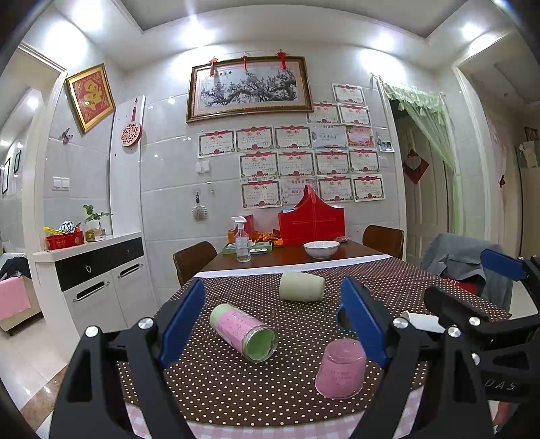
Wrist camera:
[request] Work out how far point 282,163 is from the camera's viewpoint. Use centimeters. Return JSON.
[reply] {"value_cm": 143.7}
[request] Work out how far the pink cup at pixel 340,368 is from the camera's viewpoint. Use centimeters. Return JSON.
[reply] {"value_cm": 19.4}
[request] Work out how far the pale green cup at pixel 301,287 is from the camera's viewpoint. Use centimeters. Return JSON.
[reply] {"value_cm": 49.0}
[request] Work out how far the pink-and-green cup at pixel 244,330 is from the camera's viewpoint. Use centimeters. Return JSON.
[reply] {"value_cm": 30.0}
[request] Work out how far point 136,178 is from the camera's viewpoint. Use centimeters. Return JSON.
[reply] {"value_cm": 138.9}
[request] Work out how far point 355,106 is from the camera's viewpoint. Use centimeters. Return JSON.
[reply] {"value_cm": 140.2}
